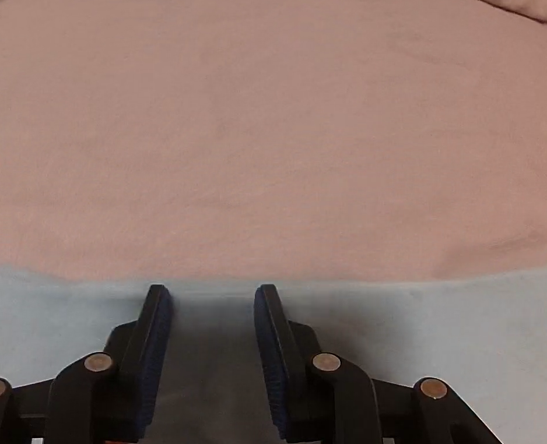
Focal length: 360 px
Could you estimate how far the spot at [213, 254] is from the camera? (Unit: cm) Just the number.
12

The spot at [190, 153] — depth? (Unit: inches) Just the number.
6

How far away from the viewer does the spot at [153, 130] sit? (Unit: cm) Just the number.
15

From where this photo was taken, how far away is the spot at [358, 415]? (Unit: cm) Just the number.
7

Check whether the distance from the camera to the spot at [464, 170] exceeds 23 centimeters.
no

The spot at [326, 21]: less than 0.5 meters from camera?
yes

